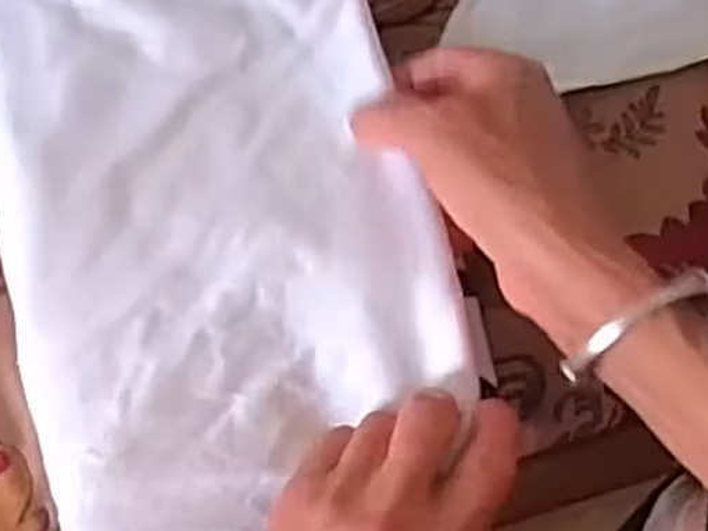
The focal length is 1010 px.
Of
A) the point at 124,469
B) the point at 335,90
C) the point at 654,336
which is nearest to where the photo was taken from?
the point at 654,336

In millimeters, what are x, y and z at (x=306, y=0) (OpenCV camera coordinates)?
(-20, -109, 421)

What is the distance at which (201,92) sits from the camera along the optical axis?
0.413 meters

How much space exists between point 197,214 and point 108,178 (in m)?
0.038

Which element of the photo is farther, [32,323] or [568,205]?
[32,323]

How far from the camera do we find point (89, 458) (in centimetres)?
37.1

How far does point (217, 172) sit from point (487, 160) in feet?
0.386

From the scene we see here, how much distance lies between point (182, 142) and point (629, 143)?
18.7cm

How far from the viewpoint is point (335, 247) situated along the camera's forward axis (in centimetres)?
38.6

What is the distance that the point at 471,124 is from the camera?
1.126 feet

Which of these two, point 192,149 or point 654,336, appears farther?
point 192,149

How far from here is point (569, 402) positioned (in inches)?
16.64

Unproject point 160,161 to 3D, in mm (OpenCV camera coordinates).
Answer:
(-77, -41, 403)

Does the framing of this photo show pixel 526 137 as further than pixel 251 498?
No

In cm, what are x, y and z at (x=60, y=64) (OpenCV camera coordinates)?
(-12.0, -8.2, 41.7)

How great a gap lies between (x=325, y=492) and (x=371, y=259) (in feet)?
0.309

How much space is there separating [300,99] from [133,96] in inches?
2.65

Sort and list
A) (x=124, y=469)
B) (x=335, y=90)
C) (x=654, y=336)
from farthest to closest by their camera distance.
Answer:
(x=335, y=90), (x=124, y=469), (x=654, y=336)

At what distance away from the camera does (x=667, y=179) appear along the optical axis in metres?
0.429

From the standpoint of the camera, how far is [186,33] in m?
0.420

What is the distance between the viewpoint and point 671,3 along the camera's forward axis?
44.8 centimetres

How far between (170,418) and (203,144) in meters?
0.110

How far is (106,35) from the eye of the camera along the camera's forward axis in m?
0.421
